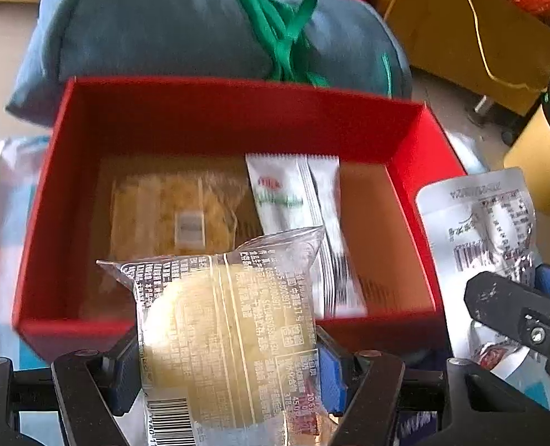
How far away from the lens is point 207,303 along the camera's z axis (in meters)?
0.121

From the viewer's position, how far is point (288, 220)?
280 mm

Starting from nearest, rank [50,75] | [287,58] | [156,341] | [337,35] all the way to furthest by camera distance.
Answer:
[156,341], [50,75], [287,58], [337,35]

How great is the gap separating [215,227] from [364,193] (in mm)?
145

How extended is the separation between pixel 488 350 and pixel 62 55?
1.005 feet

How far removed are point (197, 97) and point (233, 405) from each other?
8.86 inches

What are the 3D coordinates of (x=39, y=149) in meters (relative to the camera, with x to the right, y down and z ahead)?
(-0.185, -0.061, 0.288)

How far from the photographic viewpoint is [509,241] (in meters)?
0.146

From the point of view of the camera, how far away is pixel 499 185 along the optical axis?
0.156m

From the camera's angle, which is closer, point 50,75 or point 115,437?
point 115,437

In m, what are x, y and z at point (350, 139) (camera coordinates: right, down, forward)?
(0.063, -0.069, 0.338)

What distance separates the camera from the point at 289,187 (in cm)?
30.1

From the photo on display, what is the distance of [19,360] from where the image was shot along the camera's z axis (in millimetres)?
203

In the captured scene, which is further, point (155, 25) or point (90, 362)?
point (155, 25)

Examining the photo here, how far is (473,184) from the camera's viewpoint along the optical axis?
0.150 metres

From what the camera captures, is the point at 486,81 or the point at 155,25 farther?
the point at 486,81

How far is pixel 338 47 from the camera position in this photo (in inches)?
14.88

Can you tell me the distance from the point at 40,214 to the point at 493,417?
20.8 cm

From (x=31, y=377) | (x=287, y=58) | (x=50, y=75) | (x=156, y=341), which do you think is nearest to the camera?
(x=31, y=377)

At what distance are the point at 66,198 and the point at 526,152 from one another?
38.64 inches

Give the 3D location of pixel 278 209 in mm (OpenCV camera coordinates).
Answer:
(3, -9, 285)

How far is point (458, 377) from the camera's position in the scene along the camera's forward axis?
0.279 ft

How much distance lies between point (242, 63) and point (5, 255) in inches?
9.31
